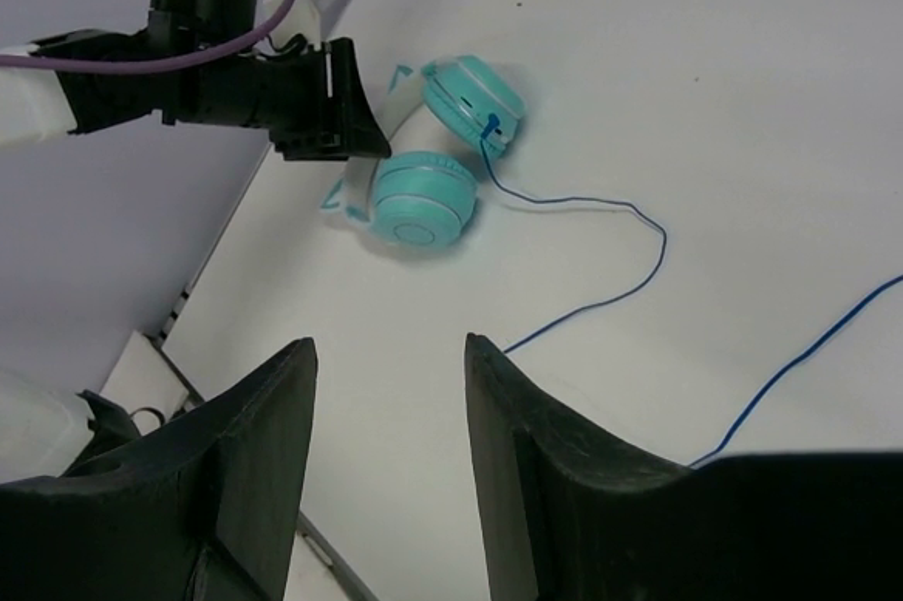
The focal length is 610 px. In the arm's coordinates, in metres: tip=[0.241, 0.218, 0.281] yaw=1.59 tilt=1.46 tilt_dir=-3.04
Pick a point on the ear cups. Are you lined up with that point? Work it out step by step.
Ear cups: pixel (424, 196)
Where the gripper would land if it went straight down: (703, 508)
Gap right in the picture ≈ -0.119 m
Gap up in the picture ≈ 0.221 m
Picture right, in the arm's axes = (cos(yaw), sin(yaw)) = (cos(1.59), sin(1.59)) = (-0.019, 1.000)
Picture up, in the arm's axes = (-sin(yaw), cos(yaw)) = (-1.000, -0.019)
Move = gap right × picture right + gap up × picture up = -0.119 × (-0.019, 1.000) + 0.221 × (-1.000, -0.019) = (-0.219, -0.123) m
New position = tip + move = (0.241, 0.218) + (-0.219, -0.123) = (0.022, 0.095) m
Length of the move = √((-0.219)² + (-0.123)²) = 0.251 m
Lined up (within 0.02 m)? 0.251 ≥ 0.02, so no
